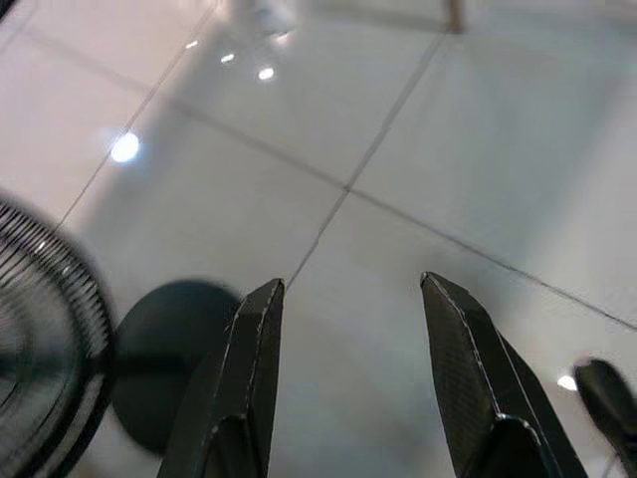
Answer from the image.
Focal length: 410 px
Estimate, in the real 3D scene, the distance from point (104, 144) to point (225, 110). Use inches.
Roughly 11.6 inches.
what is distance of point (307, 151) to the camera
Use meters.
Depth: 0.813 meters.
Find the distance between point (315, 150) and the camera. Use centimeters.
I'd estimate 81.0 centimeters.
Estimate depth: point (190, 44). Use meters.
About 0.952 meters from the camera.
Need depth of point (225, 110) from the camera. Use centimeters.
About 87.4 centimeters.
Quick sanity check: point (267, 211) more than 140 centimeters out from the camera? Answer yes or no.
no
